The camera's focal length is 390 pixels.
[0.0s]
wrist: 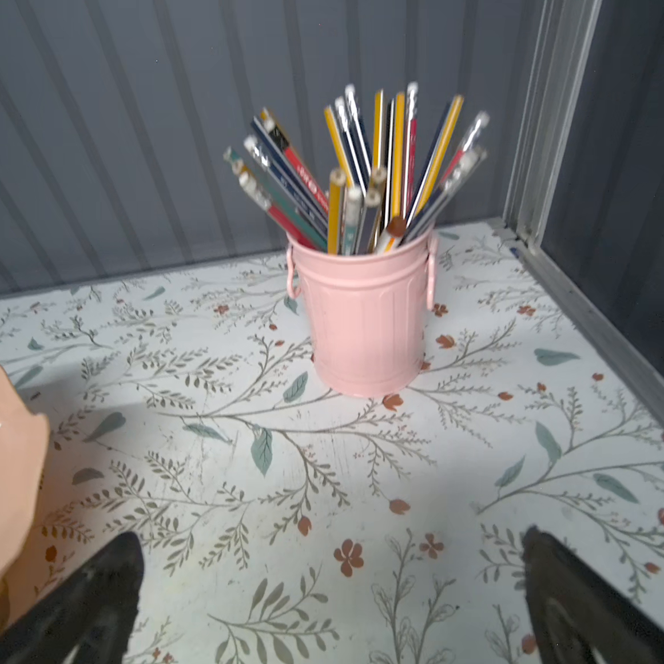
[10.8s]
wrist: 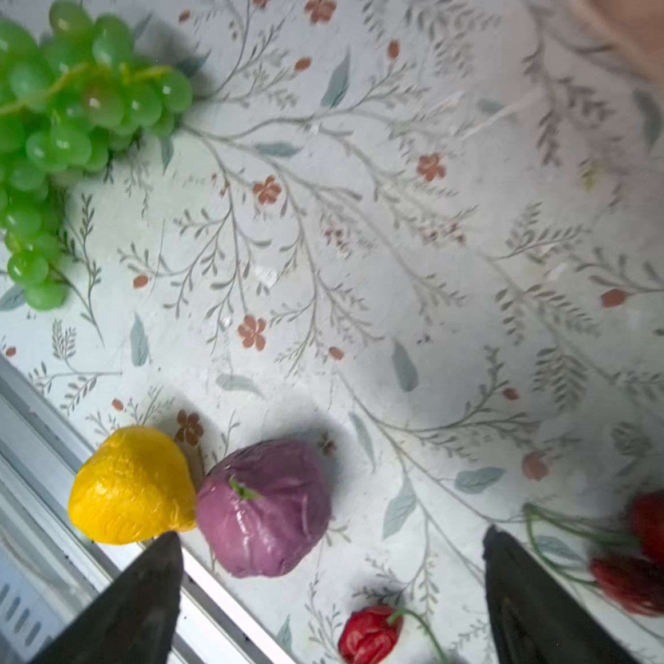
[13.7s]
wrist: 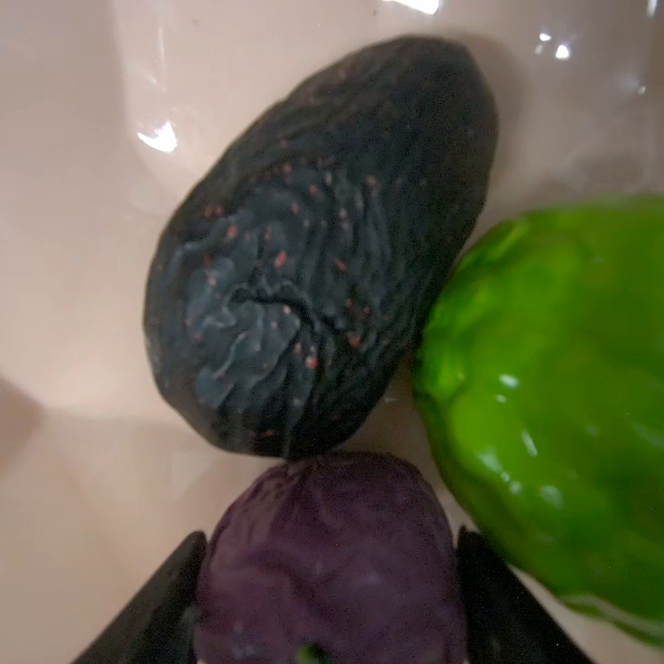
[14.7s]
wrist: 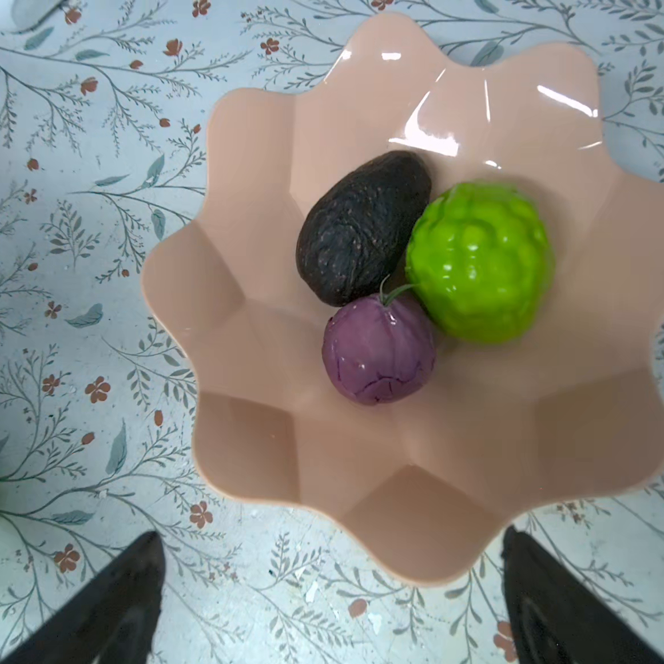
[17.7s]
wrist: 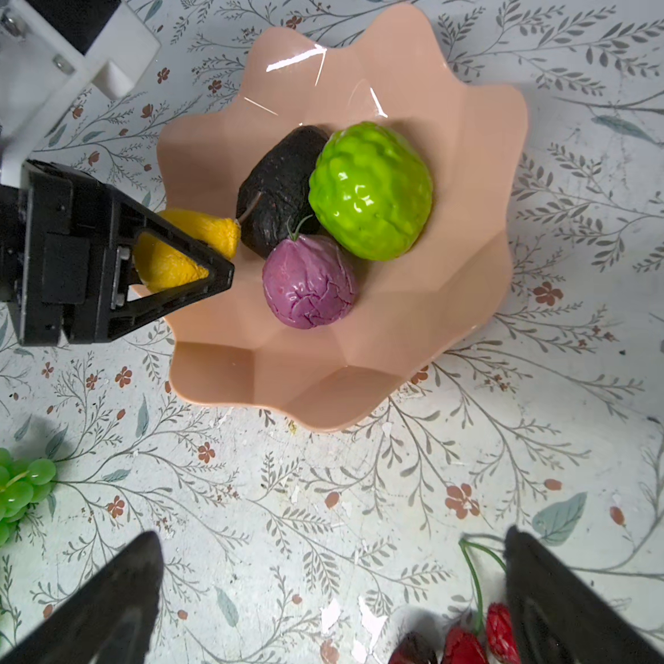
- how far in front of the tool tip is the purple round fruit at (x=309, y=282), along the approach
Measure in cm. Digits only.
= 15.2
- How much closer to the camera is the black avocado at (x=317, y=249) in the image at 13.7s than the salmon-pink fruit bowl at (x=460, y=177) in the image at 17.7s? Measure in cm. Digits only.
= 16.7
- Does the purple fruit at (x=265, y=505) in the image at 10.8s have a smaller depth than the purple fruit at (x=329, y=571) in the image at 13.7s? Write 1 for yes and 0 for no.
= 0
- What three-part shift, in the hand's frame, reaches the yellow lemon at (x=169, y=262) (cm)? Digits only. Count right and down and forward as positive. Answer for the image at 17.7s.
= [-8.9, -2.6, 14.4]
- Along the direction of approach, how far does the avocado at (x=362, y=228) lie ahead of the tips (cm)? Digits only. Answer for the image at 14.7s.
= 13.4
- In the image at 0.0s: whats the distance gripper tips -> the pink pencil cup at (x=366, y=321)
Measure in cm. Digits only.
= 16.0
